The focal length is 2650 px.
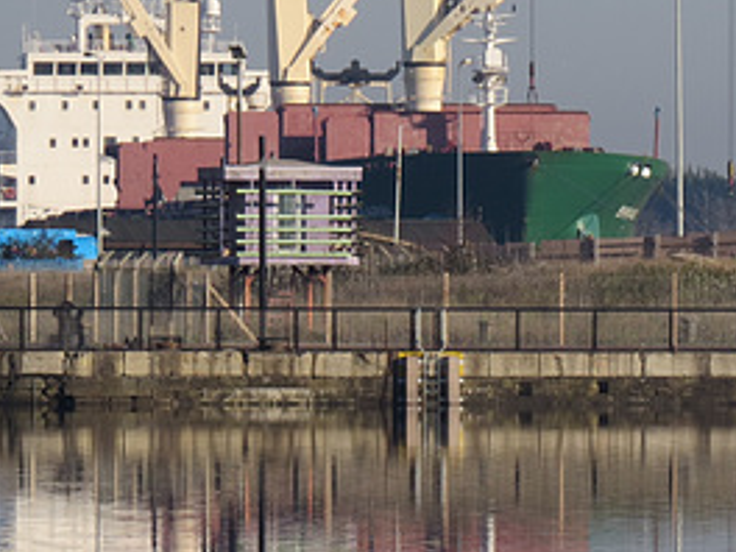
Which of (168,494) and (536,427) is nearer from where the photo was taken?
(168,494)

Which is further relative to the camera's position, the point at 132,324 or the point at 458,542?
the point at 132,324

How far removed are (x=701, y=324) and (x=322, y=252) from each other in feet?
30.8

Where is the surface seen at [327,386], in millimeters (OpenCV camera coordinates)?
(-870, 2374, 57271)

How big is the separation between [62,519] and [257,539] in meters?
3.66

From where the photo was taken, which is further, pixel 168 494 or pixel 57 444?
pixel 57 444

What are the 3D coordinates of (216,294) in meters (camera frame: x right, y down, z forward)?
(-3.68, 0.44, 64.54)

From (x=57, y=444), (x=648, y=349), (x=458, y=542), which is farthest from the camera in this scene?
(x=648, y=349)

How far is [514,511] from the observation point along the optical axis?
37027 mm

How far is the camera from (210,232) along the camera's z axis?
70758 mm

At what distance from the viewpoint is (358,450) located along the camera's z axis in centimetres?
4745

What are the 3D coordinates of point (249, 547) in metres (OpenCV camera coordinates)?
(-1.48, 3.40, 33.24)

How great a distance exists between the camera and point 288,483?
1622 inches

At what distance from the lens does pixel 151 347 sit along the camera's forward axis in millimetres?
59194

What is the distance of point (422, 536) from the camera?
112ft

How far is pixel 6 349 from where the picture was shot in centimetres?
5909

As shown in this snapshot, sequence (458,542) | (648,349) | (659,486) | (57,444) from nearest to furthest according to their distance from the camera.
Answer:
(458,542) → (659,486) → (57,444) → (648,349)

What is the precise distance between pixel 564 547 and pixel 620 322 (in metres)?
28.0

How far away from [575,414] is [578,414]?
65 millimetres

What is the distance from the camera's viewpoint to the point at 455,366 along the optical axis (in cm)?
5624

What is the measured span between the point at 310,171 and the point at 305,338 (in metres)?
4.69

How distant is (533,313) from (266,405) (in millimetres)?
7691

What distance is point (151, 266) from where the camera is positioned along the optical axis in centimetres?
6943
